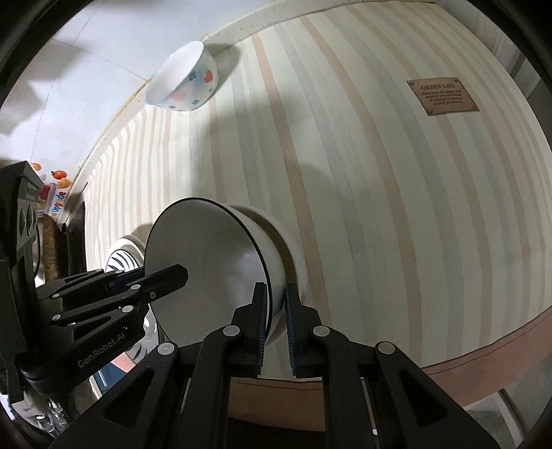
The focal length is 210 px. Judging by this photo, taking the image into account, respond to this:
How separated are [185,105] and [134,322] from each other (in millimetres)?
280

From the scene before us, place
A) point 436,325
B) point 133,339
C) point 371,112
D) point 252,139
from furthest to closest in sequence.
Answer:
point 252,139 → point 371,112 → point 436,325 → point 133,339

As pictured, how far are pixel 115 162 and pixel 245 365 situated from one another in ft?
1.706

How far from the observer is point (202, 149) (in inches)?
9.89

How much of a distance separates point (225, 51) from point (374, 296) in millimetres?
402

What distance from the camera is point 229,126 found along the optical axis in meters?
0.235

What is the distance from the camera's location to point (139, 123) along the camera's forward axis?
33.3cm

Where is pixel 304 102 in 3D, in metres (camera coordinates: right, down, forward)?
(0.030, -0.140, 0.200)

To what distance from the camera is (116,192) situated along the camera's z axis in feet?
1.166

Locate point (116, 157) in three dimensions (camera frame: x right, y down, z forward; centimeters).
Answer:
(-37.1, -17.0, 36.9)

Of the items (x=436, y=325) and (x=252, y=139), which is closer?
(x=436, y=325)

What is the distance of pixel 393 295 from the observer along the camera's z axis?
0.162 meters

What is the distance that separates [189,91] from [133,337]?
0.282 m

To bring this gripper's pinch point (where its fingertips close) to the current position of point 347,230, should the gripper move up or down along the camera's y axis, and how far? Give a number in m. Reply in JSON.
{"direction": "up", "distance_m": 0.036}

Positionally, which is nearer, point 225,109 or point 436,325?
point 436,325

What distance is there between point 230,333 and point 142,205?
322 millimetres

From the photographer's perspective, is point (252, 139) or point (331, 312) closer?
point (331, 312)

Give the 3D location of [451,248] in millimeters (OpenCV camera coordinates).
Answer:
(157, 16, 142)

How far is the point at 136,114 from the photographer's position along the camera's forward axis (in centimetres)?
34.1

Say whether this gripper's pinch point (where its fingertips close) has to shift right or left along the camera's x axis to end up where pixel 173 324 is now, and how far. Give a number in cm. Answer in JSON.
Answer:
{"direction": "left", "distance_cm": 8.1}

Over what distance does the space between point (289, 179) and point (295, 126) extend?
5.9cm

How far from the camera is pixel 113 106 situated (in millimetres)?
297

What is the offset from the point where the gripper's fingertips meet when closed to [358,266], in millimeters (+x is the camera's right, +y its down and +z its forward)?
(72, -5, 47)

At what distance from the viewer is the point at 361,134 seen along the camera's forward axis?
17.7cm

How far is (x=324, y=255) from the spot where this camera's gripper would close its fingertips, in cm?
7.5

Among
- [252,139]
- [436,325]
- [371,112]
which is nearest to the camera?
[436,325]

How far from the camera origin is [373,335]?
167mm
